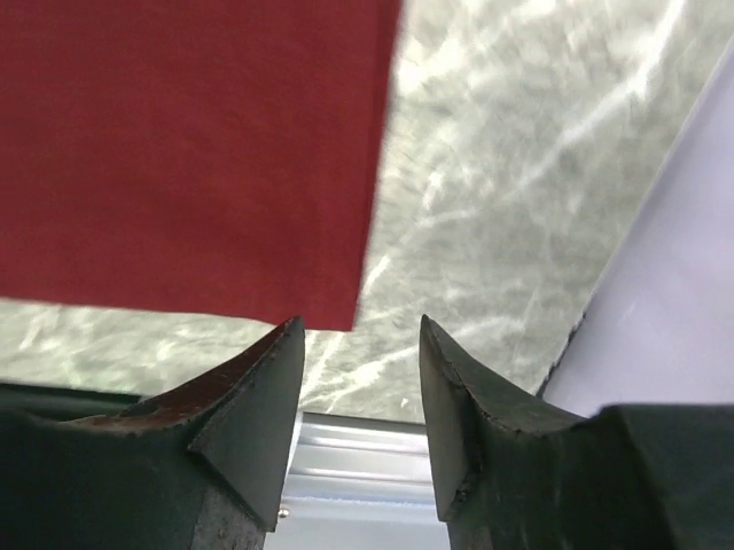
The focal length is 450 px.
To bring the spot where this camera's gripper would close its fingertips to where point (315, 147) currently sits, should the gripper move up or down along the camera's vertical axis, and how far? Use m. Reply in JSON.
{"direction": "up", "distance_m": 0.072}

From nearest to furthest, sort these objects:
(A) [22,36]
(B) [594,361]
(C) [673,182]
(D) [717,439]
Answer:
(D) [717,439] → (A) [22,36] → (C) [673,182] → (B) [594,361]

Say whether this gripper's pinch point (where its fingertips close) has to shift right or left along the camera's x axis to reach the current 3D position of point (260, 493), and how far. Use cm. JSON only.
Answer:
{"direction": "left", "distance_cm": 2.0}

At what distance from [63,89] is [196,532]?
174mm

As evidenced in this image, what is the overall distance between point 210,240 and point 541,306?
0.175m

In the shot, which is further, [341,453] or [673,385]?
[341,453]

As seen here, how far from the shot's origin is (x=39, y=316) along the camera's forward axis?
0.219 m

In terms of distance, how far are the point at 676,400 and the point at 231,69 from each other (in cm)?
25.8

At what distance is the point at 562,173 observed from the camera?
20.9 cm

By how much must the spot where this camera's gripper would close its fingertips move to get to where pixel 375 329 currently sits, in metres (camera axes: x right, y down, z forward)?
(0.005, 0.012, 0.094)

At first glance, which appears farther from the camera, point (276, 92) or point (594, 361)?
point (594, 361)

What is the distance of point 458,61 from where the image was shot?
18.1 centimetres

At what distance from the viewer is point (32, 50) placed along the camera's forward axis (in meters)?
0.163

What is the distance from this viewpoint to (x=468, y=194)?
0.689 feet

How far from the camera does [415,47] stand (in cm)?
17.7

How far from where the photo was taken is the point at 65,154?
0.595ft

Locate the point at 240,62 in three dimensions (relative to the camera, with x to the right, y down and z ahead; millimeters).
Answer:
(-52, -81, 172)

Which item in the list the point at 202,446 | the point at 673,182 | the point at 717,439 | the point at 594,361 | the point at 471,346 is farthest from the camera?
the point at 594,361

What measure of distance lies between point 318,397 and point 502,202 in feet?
0.494

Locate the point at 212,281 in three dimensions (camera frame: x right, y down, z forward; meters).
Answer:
(-0.079, 0.004, 0.219)

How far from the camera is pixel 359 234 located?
0.703 ft

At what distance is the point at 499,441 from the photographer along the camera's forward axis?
5.3 cm

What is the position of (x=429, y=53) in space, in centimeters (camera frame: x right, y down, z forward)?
(2.1, -8.7, 17.8)

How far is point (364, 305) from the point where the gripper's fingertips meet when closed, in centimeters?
8.6

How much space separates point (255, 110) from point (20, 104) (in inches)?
3.46

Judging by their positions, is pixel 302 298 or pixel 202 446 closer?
pixel 202 446

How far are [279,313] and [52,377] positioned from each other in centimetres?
12.8
